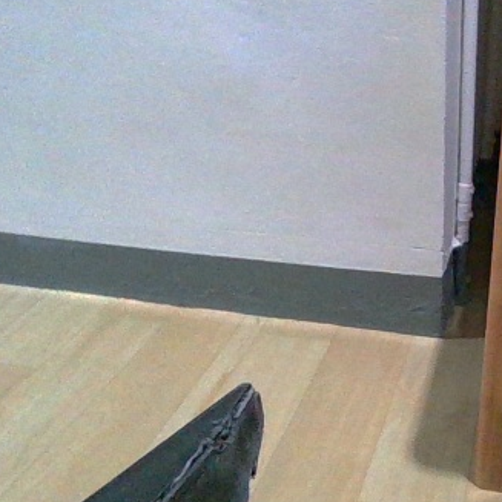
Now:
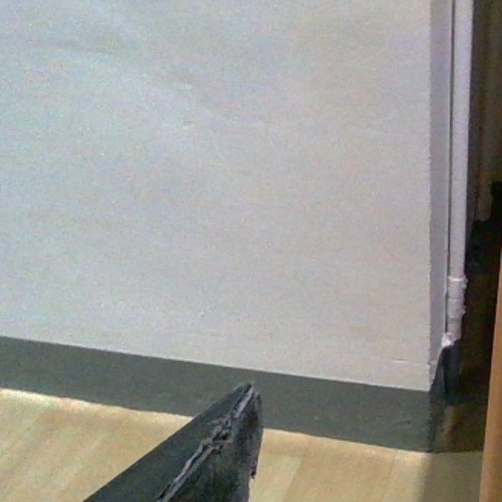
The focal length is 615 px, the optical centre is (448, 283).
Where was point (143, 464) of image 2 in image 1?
on the gripper
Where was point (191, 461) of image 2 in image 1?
on the gripper
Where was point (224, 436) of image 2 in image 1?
on the gripper
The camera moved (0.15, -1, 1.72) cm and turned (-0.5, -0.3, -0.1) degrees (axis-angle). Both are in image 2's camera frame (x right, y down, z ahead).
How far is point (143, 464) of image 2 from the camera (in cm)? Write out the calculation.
Match in image 1: it moves with the camera, so can't triangulate
Estimated depth ≈ 7.8 cm
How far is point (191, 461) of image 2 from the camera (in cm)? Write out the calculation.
Match in image 1: it moves with the camera, so can't triangulate
Estimated depth ≈ 7.9 cm
